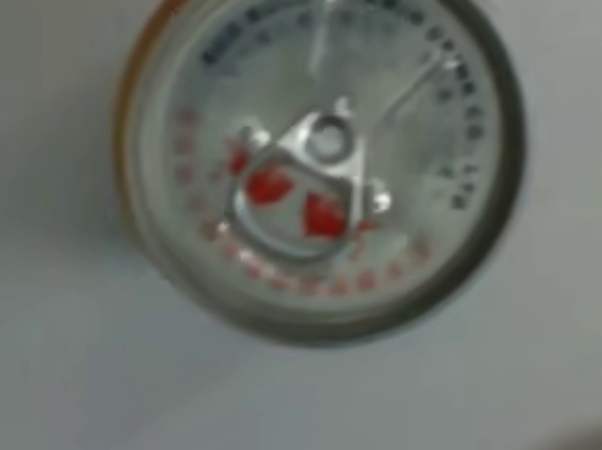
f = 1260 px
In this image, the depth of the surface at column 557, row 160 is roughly 28 centimetres.
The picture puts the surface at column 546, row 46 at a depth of 28 centimetres.
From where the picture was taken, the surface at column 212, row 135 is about 18 centimetres away.
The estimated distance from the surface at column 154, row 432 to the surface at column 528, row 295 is 9 centimetres.
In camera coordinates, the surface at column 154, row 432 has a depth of 28 centimetres.
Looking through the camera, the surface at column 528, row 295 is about 28 centimetres away.
